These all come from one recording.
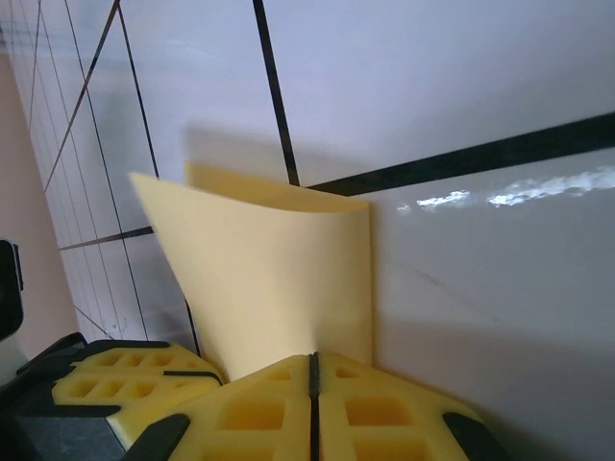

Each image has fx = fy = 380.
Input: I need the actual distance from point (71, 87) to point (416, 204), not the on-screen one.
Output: Around 0.308 metres, point to point.
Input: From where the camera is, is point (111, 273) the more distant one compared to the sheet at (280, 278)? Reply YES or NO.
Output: YES
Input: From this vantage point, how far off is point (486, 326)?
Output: Somewhere near 0.061 metres.
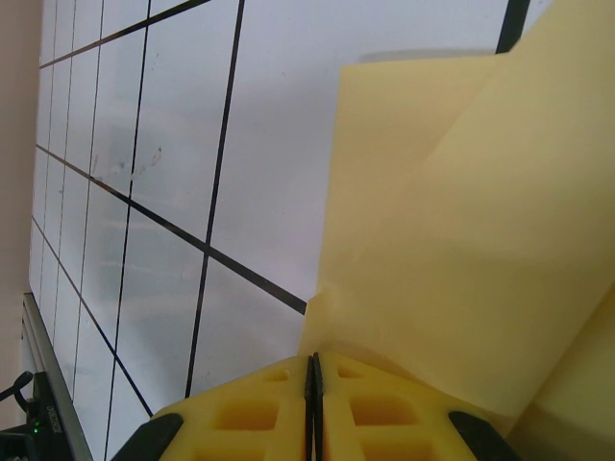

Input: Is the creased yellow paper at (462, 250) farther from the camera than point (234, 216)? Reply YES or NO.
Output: NO
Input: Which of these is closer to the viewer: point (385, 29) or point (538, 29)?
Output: That's point (538, 29).
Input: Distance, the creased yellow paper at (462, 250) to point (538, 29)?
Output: roughly 0.039 metres
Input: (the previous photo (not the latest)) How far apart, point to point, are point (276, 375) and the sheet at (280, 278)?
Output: Close to 0.029 metres.
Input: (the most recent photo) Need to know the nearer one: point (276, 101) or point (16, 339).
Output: Point (276, 101) is closer.
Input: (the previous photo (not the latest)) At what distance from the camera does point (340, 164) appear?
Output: I'd estimate 0.079 metres.
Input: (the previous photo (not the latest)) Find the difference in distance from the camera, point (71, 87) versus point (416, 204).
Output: Just about 0.214 metres.
